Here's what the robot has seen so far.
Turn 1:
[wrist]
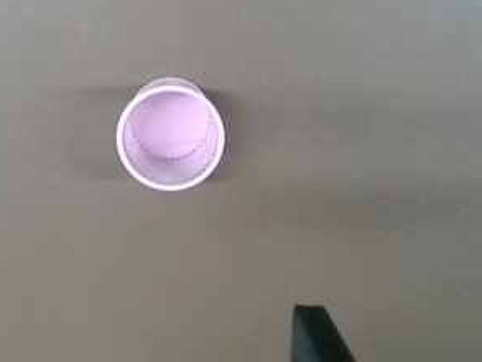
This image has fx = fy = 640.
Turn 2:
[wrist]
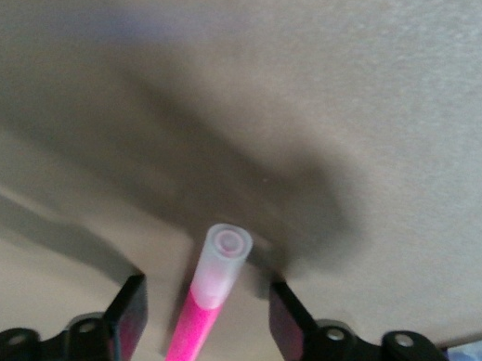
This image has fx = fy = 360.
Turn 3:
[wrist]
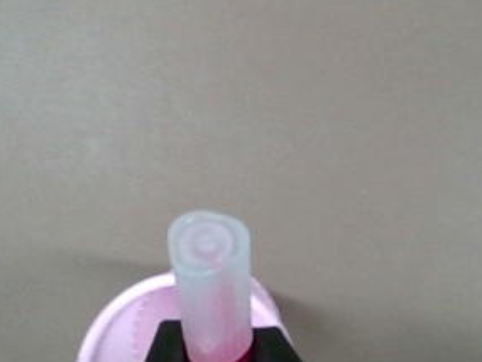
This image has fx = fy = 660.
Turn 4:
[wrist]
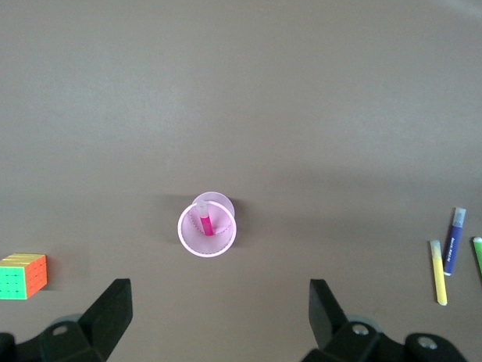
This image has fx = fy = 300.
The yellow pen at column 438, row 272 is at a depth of 56.6 cm.
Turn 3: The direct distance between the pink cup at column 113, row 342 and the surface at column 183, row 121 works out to 13.3 cm.
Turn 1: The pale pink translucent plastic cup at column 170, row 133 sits 60.4 cm from the camera.
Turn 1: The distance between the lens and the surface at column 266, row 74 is 62.4 cm.
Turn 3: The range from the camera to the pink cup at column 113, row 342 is 29.2 cm.
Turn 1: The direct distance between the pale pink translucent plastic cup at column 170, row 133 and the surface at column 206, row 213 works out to 9.5 cm.
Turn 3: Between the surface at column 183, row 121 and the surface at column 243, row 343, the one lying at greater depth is the surface at column 183, row 121.
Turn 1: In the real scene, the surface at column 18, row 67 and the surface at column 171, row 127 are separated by 16.3 cm, point to point.
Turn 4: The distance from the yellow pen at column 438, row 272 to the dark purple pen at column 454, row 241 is 6.3 cm.
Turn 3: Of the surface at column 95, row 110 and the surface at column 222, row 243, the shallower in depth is the surface at column 222, row 243.
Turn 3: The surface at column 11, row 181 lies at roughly 37.3 cm from the camera.
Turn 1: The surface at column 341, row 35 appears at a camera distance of 62.2 cm.
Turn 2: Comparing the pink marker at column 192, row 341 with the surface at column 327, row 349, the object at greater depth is the pink marker at column 192, row 341.
